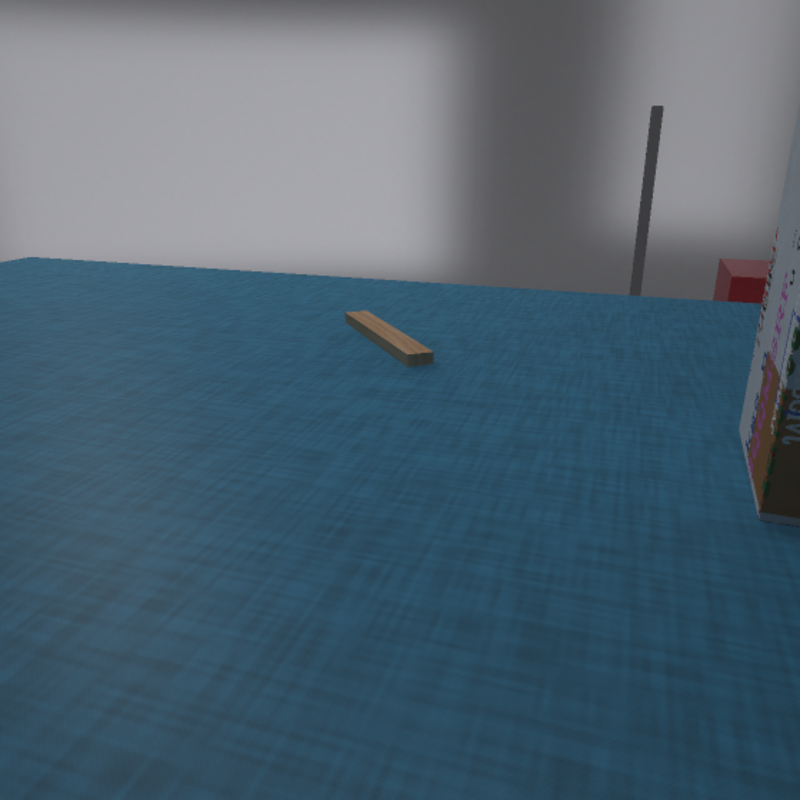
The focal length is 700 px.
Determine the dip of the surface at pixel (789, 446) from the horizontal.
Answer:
around 90°
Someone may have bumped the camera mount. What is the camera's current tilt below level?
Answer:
around 20°
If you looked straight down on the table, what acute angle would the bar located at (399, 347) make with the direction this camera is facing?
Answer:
around 22°
